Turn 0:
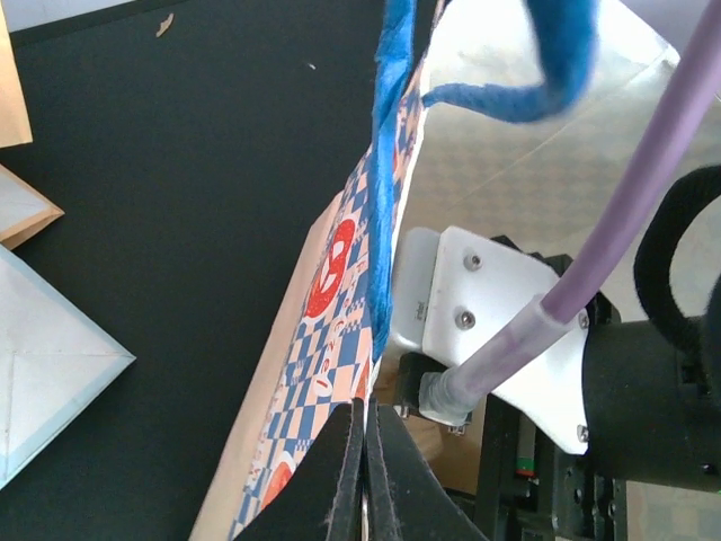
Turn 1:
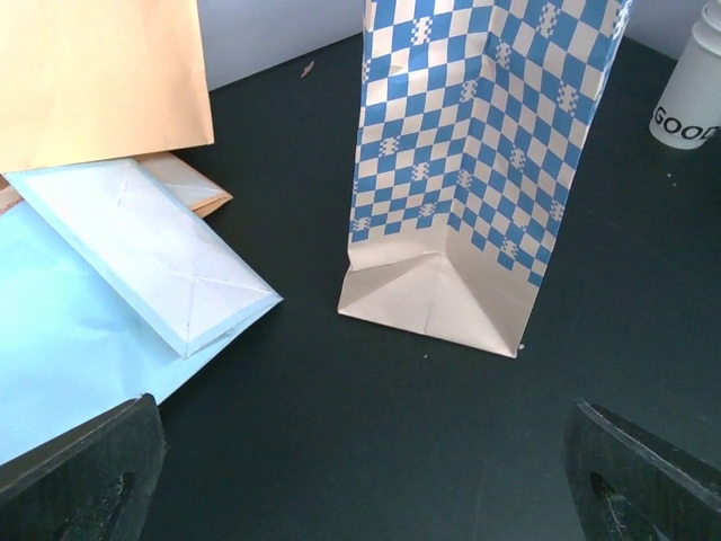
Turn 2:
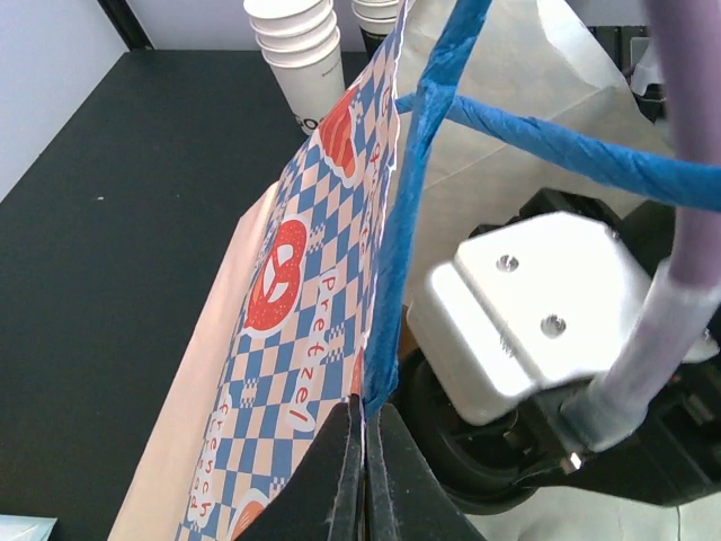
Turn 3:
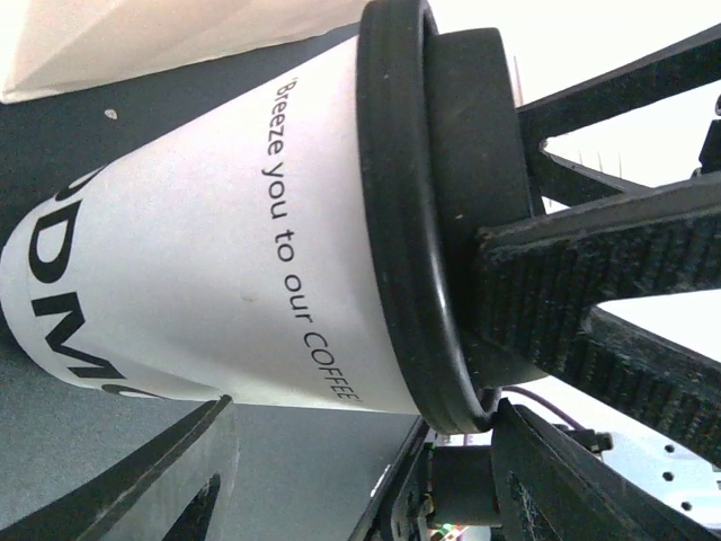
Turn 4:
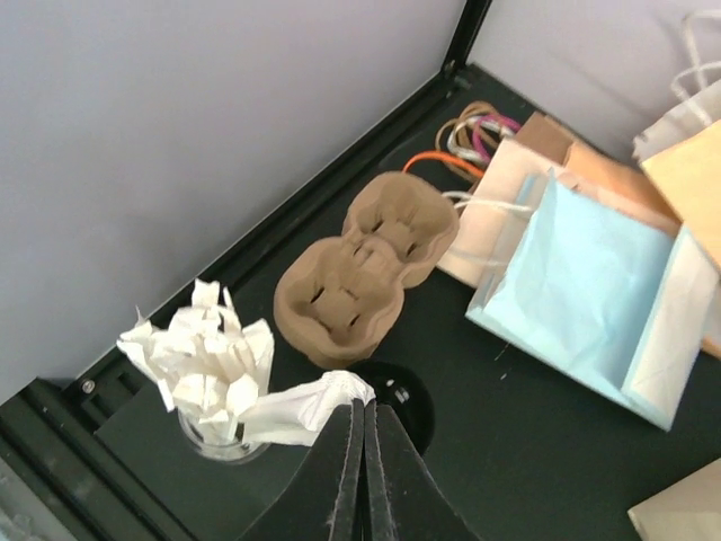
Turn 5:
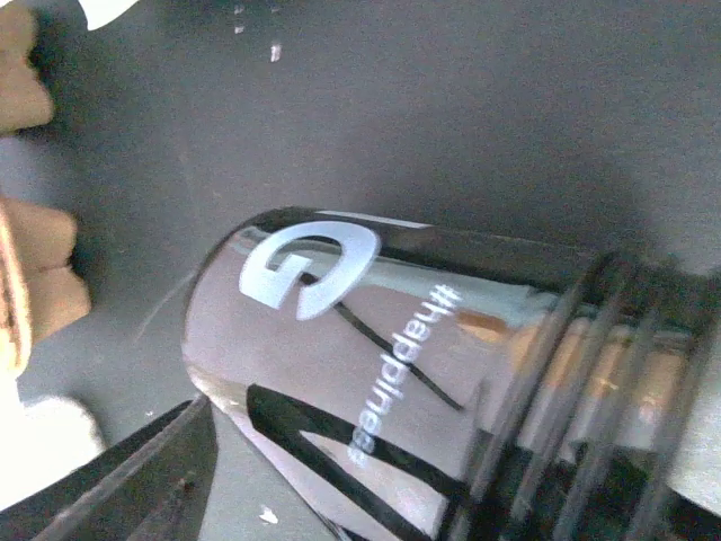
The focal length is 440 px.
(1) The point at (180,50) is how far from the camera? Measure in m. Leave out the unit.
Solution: 0.184
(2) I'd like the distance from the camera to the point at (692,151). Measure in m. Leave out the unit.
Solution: 0.105
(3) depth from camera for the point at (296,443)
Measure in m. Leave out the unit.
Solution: 0.078
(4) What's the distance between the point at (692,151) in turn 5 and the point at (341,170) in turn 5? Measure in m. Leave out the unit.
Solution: 0.100
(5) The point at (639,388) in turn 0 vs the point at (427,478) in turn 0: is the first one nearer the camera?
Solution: no
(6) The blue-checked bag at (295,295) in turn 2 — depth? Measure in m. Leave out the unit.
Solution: 0.181
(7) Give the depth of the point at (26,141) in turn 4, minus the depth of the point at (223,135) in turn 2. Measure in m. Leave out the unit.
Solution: -0.341
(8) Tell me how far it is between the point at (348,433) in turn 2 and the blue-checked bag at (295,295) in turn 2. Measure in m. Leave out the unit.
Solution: 0.110
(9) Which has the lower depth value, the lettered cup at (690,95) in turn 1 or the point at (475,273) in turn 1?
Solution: point at (475,273) in turn 1
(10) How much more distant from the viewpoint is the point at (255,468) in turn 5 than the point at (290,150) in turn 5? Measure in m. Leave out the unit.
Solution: 0.040
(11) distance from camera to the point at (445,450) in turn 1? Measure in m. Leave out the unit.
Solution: 0.317
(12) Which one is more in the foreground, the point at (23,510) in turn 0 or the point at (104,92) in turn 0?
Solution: point at (23,510) in turn 0
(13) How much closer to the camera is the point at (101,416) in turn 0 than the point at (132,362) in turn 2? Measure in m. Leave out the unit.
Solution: 0.119
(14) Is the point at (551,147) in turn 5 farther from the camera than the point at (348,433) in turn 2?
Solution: yes
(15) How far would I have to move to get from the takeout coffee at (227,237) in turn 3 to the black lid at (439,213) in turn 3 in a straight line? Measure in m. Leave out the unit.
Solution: 0.034
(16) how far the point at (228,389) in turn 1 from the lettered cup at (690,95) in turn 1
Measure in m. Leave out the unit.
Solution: 0.539
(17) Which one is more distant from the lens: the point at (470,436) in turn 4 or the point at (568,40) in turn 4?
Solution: point at (568,40) in turn 4
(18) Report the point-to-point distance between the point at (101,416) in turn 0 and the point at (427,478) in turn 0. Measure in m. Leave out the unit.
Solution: 0.332
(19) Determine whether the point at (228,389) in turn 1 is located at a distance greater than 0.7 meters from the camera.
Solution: no
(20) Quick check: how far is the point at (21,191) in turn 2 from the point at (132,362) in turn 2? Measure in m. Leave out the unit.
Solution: 0.355
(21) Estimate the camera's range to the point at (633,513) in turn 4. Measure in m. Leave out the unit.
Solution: 0.438
